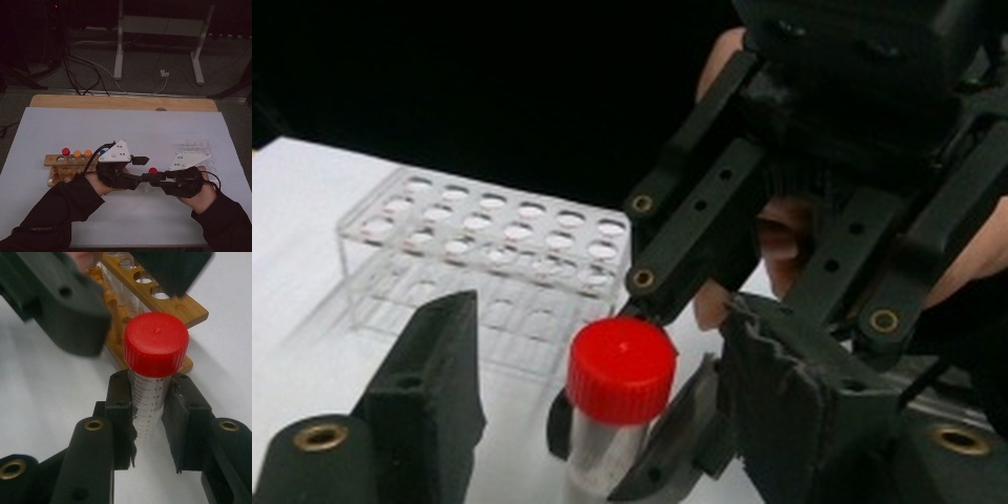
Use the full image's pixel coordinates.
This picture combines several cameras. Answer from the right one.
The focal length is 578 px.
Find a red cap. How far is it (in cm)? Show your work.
Pixel: (621, 367)
Edges: (569, 371), (672, 371)
Size in pixels = 672 - 569 = 103 px
True size: about 2.0 cm
Distance = focal length * true size / size in pixels = 578 * 2.0 / 103 = 11.2 cm
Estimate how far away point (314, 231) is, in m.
0.424
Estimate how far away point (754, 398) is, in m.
0.089
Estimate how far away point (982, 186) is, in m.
0.121
